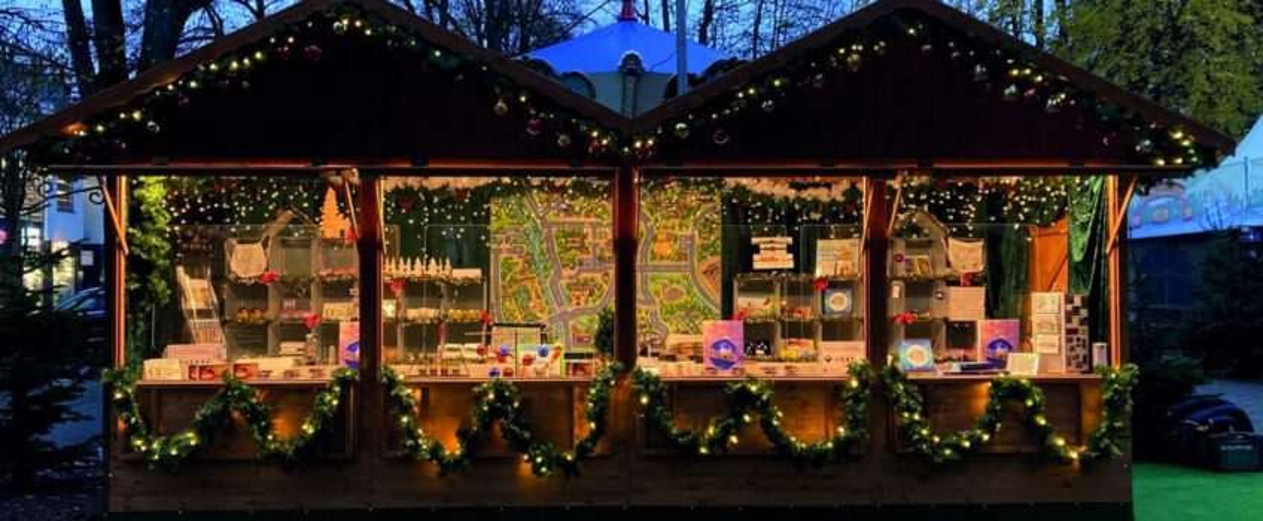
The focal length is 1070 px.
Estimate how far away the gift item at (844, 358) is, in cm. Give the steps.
Endpoints: (817, 358), (865, 358)
Real span ≈ 36.1 cm
Span in the image = 865 - 817 = 48 px
Depth = focal length * real span / span in the image = 1070 * 36.1 / 48 = 804.7 cm
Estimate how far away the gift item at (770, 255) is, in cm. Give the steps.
Endpoints: (751, 255), (793, 255)
Real span ≈ 35.6 cm
Span in the image = 793 - 751 = 42 px
Depth = focal length * real span / span in the image = 1070 * 35.6 / 42 = 907.0 cm
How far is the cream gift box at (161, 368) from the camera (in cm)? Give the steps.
Endpoints: (142, 369), (183, 369)
Real span ≈ 29.3 cm
Span in the image = 183 - 142 = 41 px
Depth = focal length * real span / span in the image = 1070 * 29.3 / 41 = 764.7 cm
